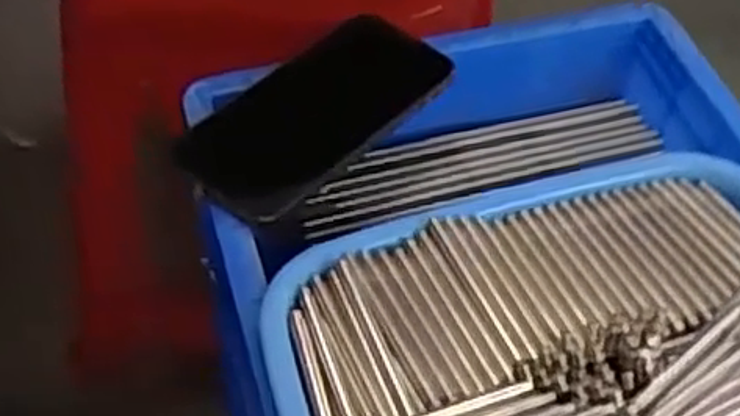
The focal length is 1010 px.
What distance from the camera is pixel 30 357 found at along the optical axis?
1.018 meters

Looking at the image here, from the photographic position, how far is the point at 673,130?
61.6 centimetres

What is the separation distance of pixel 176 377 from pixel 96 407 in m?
0.085

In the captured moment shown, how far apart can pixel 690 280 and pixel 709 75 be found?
0.155m

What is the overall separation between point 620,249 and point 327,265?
150 mm

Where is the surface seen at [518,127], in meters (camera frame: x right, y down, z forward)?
(0.094, -0.051, 0.633)

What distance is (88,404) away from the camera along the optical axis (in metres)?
1.025

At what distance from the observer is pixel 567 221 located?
51.6cm

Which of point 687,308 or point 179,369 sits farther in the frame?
point 179,369

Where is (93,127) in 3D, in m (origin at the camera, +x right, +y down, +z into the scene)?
(-0.236, -0.069, 0.864)

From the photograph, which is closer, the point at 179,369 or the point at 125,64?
the point at 125,64

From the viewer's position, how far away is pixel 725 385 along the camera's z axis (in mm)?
434

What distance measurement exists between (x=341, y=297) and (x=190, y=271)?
0.520 m

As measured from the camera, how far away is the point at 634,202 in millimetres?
529

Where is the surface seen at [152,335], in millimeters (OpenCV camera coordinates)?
(-219, 128, 1018)

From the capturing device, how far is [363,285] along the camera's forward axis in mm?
473

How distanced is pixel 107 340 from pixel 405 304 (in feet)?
2.044

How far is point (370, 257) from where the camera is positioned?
18.91 inches

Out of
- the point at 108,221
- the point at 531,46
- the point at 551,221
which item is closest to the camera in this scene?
the point at 551,221

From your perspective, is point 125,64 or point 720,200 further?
point 125,64

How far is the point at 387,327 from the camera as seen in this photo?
18.28 inches

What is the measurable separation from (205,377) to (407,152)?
50.0cm

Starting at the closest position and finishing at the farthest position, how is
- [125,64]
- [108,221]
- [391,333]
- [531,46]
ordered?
1. [391,333]
2. [531,46]
3. [125,64]
4. [108,221]
